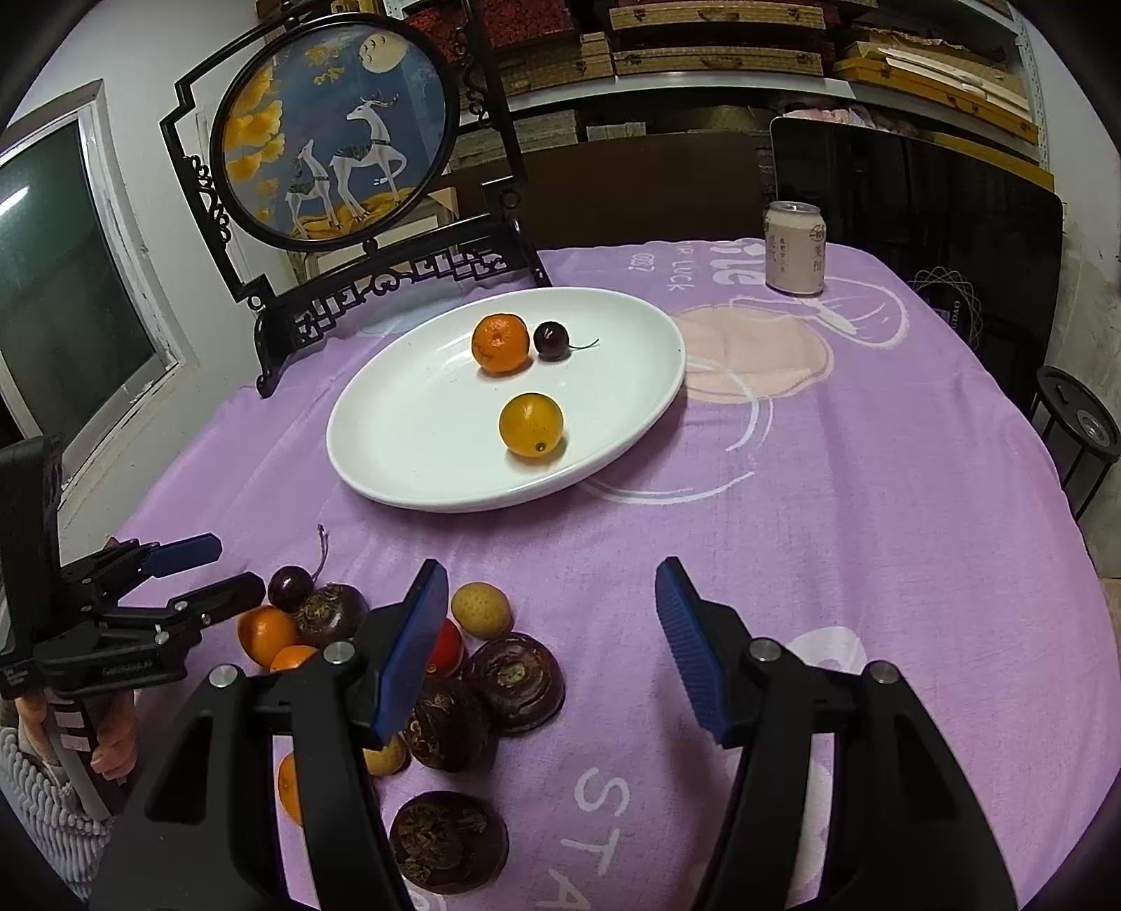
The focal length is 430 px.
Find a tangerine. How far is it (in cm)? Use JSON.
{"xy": [499, 342], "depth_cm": 30.9}
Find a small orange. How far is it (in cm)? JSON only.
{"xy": [531, 425], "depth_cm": 23.4}
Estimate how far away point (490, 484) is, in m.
0.244
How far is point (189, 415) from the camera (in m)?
0.968
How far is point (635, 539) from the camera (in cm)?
20.5
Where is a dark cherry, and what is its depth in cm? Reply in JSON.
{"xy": [552, 340], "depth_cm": 31.8}
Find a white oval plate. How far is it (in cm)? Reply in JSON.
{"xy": [393, 449], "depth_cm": 29.0}
